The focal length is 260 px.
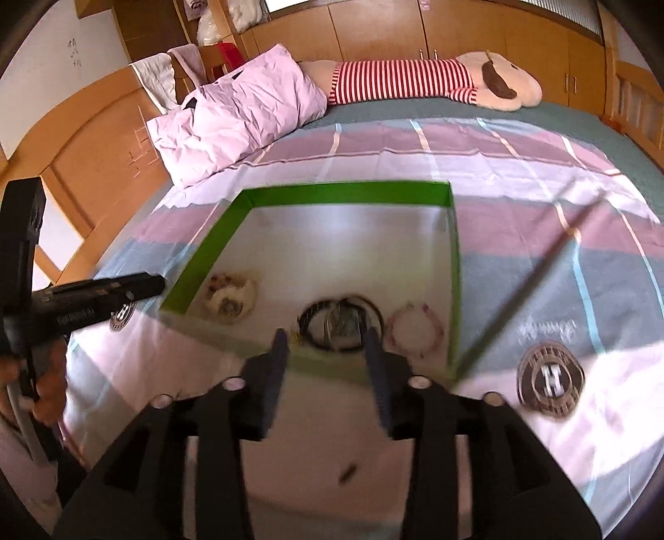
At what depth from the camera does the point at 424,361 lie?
0.206m

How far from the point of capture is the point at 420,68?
2.171 feet

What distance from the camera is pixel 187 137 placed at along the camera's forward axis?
1.953 ft

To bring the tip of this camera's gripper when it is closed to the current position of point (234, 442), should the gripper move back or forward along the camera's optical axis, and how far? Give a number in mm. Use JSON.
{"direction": "back", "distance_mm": 77}

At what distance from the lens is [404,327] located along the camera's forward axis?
23.4 centimetres

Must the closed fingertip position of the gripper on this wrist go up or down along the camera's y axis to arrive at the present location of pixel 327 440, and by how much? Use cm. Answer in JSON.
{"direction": "down", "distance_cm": 10.7}

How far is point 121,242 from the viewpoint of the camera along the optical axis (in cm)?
51.6

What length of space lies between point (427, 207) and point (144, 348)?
428 millimetres

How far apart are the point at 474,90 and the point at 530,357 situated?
867 millimetres

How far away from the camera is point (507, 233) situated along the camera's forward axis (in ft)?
0.889

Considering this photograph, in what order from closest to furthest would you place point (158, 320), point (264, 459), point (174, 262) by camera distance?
point (264, 459) < point (158, 320) < point (174, 262)

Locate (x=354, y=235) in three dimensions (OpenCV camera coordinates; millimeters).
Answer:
(34, -47, 331)

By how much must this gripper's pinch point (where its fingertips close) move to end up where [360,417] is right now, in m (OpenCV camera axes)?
(0.027, 0.087, 0.061)

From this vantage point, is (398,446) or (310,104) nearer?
(398,446)

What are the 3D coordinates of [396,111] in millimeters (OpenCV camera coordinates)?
(211, -487, 651)

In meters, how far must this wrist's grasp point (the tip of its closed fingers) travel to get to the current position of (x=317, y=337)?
0.116

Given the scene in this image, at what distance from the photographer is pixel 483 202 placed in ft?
1.040

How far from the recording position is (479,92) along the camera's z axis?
0.584m

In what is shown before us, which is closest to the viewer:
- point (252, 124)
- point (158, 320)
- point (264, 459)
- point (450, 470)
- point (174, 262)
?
point (450, 470)

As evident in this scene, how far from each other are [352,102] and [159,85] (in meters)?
0.699

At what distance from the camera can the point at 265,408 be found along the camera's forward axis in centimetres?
7.0

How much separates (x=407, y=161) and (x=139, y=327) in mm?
549

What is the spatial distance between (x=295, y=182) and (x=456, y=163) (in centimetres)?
31.0

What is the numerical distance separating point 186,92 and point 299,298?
911 mm

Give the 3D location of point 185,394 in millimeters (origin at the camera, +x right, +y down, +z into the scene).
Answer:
(-163, 142, 235)

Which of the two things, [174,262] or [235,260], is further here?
[174,262]

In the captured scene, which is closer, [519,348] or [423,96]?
[519,348]
